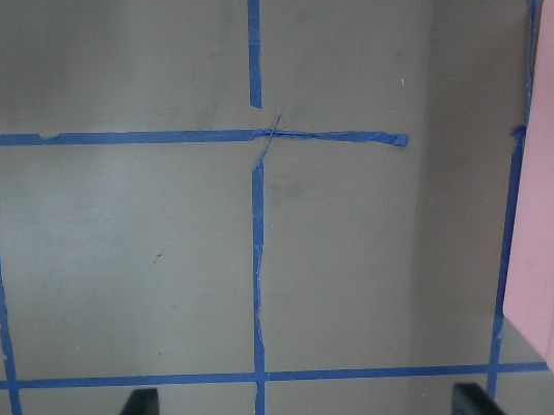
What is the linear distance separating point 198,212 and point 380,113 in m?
0.184

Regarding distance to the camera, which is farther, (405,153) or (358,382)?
(358,382)

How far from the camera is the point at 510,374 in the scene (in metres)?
0.487

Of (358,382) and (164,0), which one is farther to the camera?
(358,382)

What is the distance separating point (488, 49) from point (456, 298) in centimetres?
22.9

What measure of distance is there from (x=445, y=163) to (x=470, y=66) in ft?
0.278

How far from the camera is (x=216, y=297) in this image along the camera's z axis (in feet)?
1.486

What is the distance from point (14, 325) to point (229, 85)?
11.90 inches

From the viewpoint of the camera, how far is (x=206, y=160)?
1.402 feet

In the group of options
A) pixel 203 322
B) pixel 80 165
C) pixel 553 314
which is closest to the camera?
pixel 553 314

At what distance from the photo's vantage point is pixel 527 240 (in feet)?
1.408

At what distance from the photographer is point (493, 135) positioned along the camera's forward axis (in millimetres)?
438

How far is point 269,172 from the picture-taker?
0.433 m

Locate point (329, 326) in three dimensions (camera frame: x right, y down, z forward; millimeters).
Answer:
(51, 115, 465)

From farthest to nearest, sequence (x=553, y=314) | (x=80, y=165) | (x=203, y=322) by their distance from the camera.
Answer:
(x=203, y=322), (x=80, y=165), (x=553, y=314)

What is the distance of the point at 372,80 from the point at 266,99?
0.094 meters

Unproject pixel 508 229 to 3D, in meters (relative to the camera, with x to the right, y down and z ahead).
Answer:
(0.218, 0.021, 0.456)

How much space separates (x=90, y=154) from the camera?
1.379ft

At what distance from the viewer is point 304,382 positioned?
1.560ft

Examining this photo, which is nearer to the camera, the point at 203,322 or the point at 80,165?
the point at 80,165

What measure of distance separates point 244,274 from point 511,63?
0.301m

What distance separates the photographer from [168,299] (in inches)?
17.74

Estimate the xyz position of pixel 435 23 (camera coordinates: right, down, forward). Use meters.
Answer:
(0.134, -0.156, 0.416)
